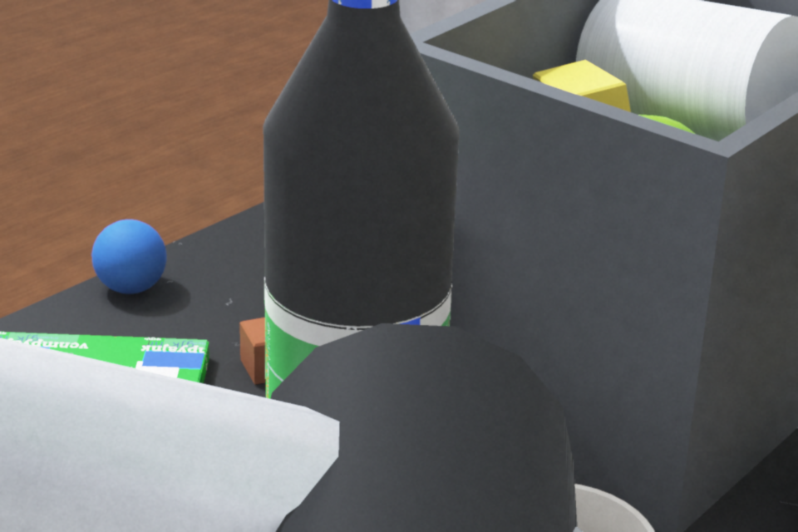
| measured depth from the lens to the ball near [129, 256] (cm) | 106.2 |
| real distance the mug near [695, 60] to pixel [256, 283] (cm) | 32.4 |
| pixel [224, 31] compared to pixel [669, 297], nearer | pixel [669, 297] |
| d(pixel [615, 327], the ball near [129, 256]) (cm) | 34.1 |
